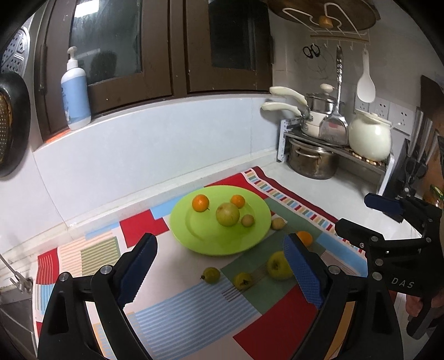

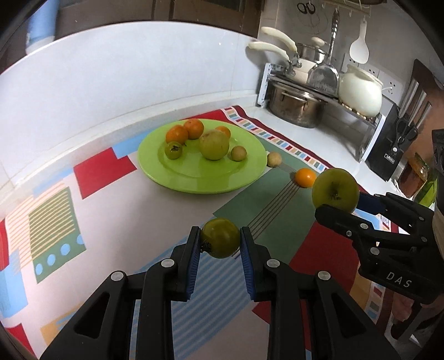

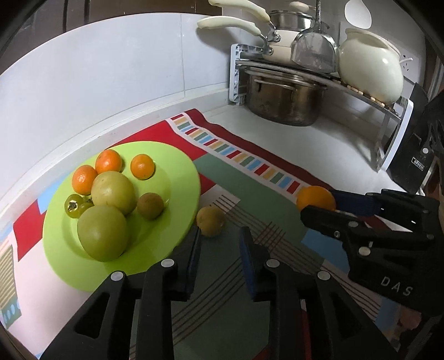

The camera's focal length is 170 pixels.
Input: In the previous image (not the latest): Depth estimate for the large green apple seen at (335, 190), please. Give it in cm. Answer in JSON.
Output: {"answer_cm": 12.3}
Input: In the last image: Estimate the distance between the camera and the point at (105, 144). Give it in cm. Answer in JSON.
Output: {"answer_cm": 23.9}
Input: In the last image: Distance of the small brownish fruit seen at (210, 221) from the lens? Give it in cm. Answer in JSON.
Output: {"answer_cm": 14.0}
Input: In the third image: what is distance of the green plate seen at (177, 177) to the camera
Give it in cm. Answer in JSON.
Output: {"answer_cm": 19.1}
